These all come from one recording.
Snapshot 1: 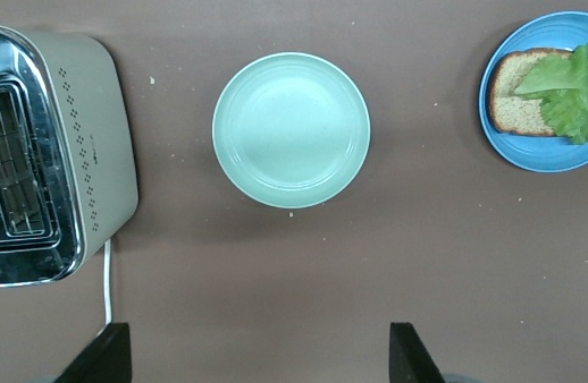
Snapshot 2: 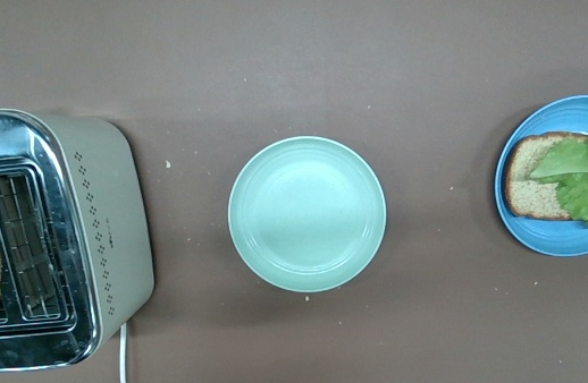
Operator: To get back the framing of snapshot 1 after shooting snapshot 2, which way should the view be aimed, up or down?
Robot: Down.
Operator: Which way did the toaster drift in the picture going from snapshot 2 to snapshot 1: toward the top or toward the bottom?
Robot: Toward the top.
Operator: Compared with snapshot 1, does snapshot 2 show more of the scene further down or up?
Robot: Up.
